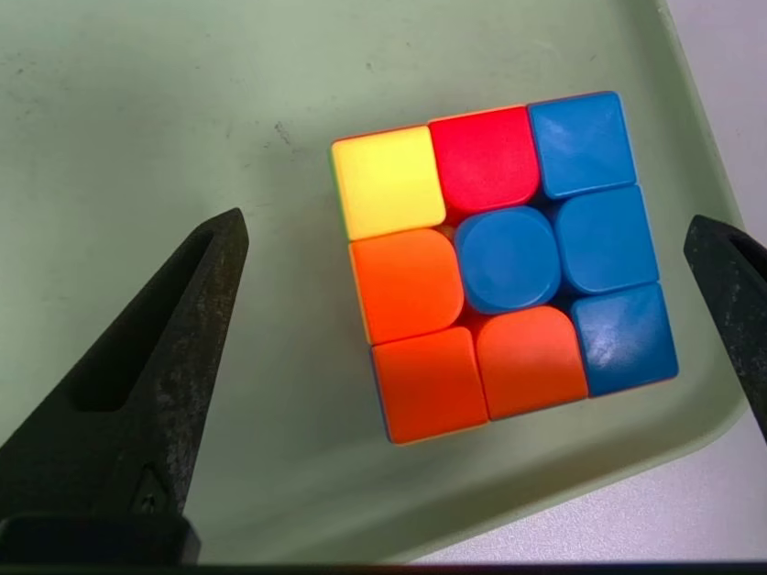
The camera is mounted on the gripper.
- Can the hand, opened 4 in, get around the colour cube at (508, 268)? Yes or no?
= yes
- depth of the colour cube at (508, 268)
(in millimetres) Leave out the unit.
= 107
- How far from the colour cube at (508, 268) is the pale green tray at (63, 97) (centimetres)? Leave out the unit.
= 12.8
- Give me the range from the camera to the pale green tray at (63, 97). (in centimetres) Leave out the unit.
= 15.5
